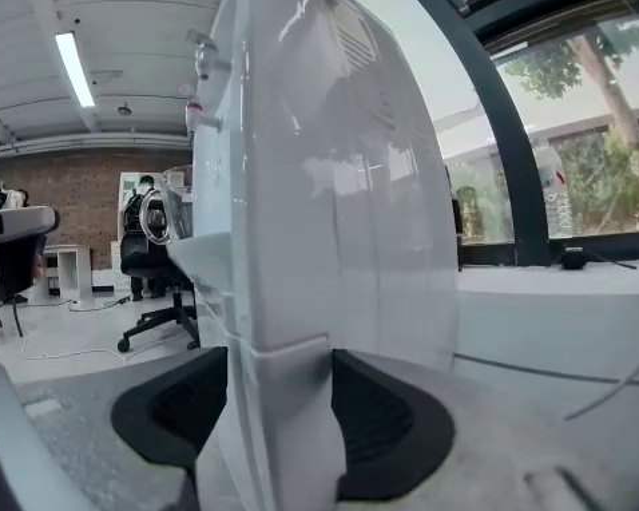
Q1. How much more distant from the viewpoint is the point at (382,87) than the point at (356,332)? I need it in m.
A1. 0.051

Q2. How much more distant from the viewpoint is the point at (104,312) than the point at (366,133)? I need it in m.
A2. 1.013

Q3. How much more distant from the viewpoint is the point at (419,190) than the point at (297,329)? I need it in m.
A3. 0.096

Q4. need distance the point at (382,87) to the point at (297,329)
I need it in m.
A4. 0.243

Q5. Estimate, in the real 3D scene, the distance from the point at (419,190) to the point at (366,133). I need it in m.
A5. 0.084

Q6. Depth to the point at (377,210), please. I need it in m.
A6. 0.144

